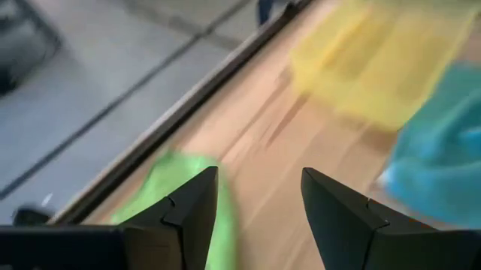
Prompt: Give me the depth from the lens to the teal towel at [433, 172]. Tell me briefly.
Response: About 28.6 cm from the camera.

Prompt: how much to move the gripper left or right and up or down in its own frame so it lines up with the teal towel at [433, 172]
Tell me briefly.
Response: Shift 21.6 cm right and 8.2 cm down.

